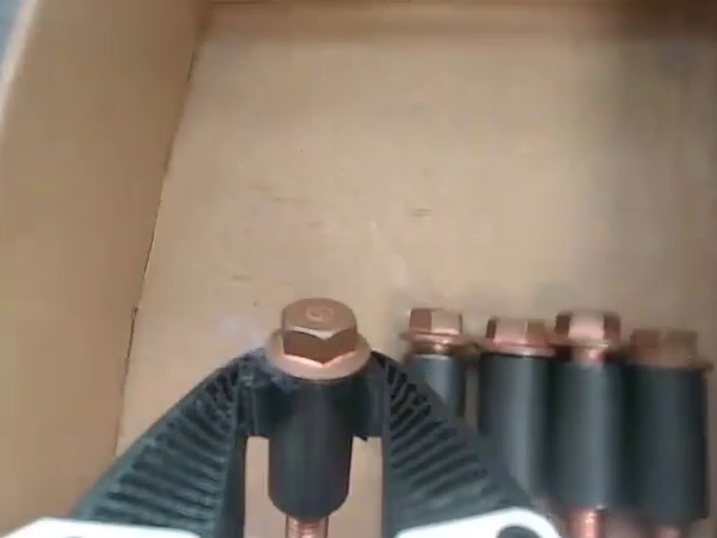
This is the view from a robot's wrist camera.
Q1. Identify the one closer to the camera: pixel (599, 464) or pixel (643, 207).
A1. Pixel (599, 464)

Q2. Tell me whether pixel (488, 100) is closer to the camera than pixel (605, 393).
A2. No

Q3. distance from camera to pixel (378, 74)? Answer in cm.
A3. 19.1 centimetres

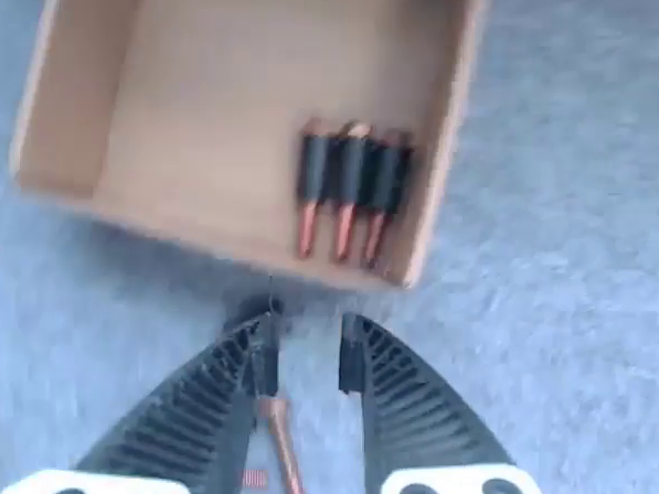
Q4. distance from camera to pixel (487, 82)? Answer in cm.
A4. 27.9 centimetres

